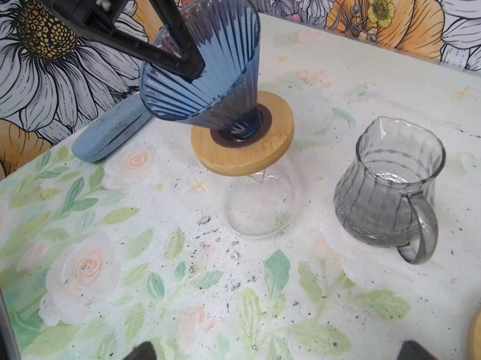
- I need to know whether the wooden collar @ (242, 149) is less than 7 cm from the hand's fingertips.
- No
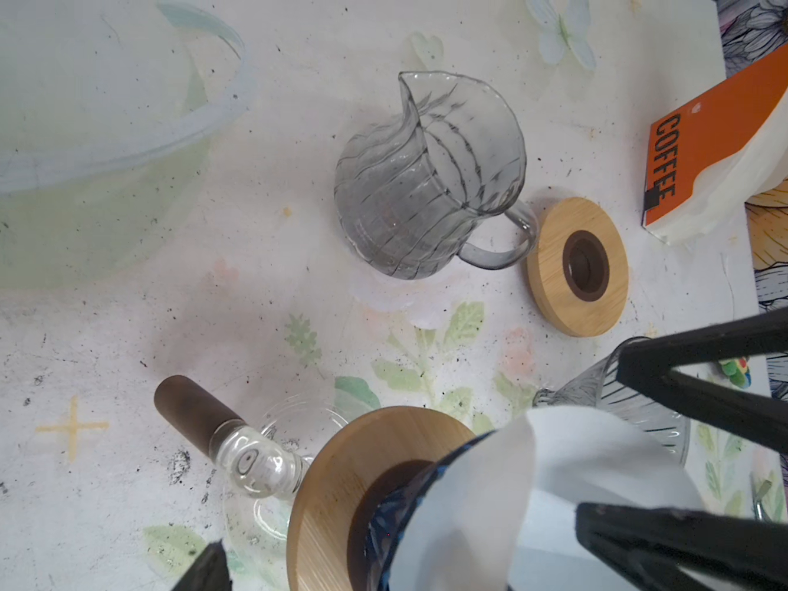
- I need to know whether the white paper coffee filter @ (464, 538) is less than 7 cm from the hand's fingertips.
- Yes
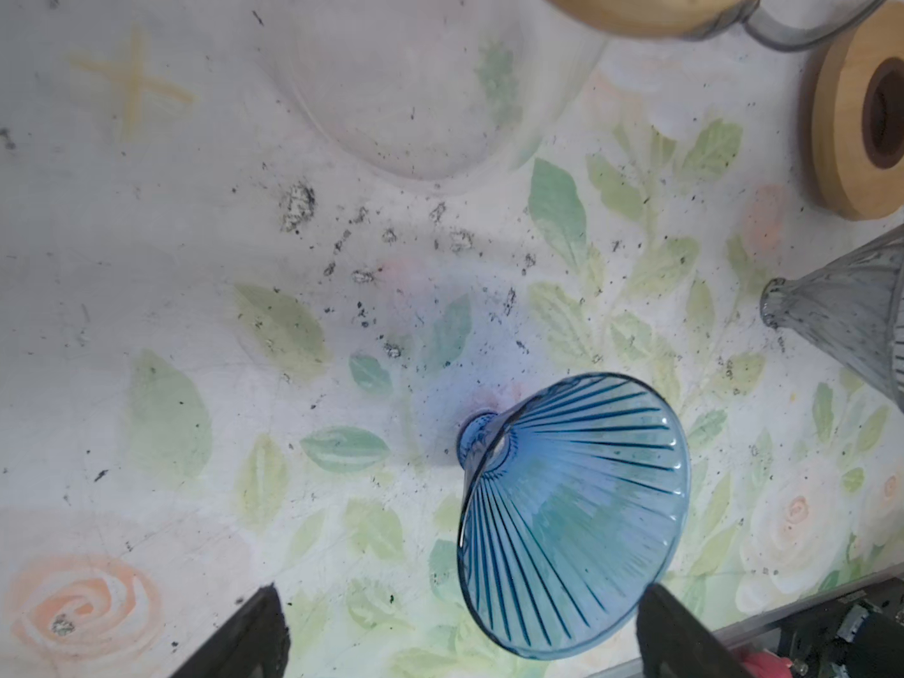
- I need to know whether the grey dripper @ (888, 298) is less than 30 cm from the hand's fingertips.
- Yes
